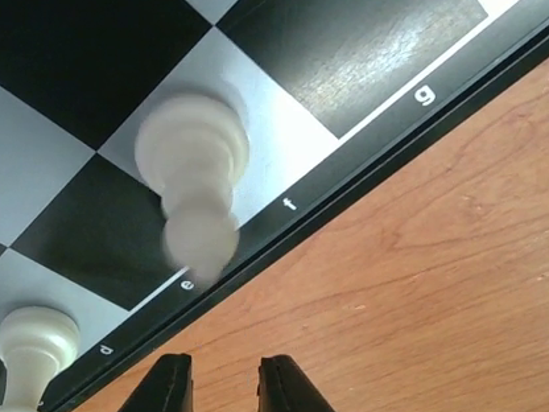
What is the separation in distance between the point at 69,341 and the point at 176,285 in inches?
1.12

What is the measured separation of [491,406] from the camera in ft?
0.651

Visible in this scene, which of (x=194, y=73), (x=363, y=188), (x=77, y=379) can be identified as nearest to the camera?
(x=194, y=73)

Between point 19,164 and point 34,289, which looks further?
point 34,289

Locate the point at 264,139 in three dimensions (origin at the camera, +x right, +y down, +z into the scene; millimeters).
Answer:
(-2, -12, 95)

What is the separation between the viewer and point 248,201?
0.340 ft

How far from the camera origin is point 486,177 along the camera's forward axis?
12.9 centimetres

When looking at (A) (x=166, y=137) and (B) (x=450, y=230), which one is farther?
(B) (x=450, y=230)

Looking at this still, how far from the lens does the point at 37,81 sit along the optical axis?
8.2 cm

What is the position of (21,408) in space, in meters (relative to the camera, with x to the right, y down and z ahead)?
(-0.051, 0.041, 0.099)

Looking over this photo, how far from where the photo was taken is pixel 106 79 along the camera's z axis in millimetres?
83

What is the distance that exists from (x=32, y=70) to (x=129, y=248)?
4.2 cm

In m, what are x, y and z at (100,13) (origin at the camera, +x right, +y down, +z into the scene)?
(-0.027, -0.030, 0.077)

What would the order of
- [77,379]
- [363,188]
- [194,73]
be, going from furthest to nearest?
[77,379], [363,188], [194,73]

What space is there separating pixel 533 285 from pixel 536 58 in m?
0.086

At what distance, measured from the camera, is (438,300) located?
0.156 meters

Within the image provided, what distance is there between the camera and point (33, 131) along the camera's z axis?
0.286ft

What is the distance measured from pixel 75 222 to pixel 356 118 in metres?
0.058

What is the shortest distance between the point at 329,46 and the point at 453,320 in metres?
0.108

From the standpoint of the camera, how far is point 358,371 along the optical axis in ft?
0.575

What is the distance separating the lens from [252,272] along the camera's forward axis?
0.116 metres

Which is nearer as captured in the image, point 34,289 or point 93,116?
point 93,116

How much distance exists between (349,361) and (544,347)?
0.064 m
